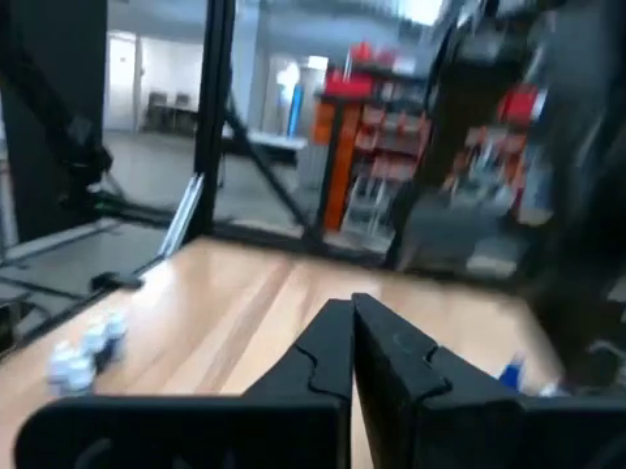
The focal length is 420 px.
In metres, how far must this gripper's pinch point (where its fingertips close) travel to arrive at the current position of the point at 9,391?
0.344

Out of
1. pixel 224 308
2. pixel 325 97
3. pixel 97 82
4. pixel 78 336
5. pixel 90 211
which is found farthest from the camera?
pixel 97 82

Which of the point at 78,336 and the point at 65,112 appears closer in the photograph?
the point at 78,336

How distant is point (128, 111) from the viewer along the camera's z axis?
4.068 metres

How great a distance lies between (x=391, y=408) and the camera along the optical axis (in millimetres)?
71

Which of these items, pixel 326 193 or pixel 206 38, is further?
pixel 326 193

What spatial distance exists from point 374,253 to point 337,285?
13.5 centimetres

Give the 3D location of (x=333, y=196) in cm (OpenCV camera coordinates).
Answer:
(12.6, -23.9, 265.4)

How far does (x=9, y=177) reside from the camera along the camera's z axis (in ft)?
7.729

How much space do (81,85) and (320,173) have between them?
1.662m

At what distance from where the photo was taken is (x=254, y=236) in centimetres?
75.1

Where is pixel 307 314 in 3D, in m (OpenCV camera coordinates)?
(-0.007, 0.101, 0.532)

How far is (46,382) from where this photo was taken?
0.343 metres

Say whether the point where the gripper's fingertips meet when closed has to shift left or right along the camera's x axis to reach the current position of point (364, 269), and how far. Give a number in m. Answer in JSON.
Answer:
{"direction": "right", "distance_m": 0.077}

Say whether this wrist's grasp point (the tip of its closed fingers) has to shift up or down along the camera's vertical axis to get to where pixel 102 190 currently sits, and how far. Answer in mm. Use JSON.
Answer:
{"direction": "up", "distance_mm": 101}

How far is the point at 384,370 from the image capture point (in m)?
0.075

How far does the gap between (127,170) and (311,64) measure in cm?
186.8

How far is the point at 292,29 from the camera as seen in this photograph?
383.4 cm

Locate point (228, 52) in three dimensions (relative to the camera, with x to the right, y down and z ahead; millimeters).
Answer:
(-135, -291, 678)

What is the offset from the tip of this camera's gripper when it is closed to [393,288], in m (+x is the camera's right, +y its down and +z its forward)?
(0.115, 0.065, 0.551)

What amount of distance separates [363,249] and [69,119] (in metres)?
0.544

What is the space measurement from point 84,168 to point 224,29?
1.146 feet

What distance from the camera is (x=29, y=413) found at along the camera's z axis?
309 mm

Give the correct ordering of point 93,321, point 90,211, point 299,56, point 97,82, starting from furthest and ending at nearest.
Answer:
point 299,56 → point 97,82 → point 90,211 → point 93,321

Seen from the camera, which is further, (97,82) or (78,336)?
(97,82)

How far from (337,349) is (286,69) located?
13.522ft

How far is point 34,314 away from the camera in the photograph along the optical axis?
414 mm
